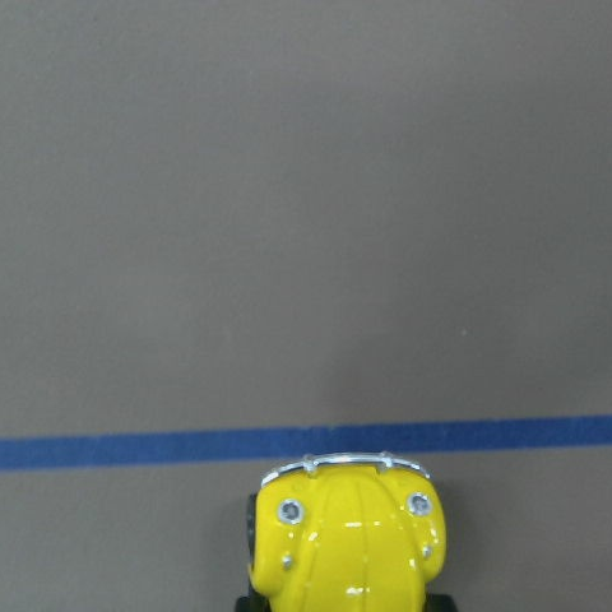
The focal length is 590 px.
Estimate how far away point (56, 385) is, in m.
0.183
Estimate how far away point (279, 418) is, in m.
0.189
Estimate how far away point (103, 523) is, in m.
0.185
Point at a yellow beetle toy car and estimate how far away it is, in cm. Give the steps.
Location: (344, 525)
Endpoints: (247, 532), (445, 532)
Apparent size = 445 - 247 = 198 px
Real size ~ 4.7 cm
Depth = focal length * real size / apparent size = 590 * 4.7 / 198 = 14.0 cm
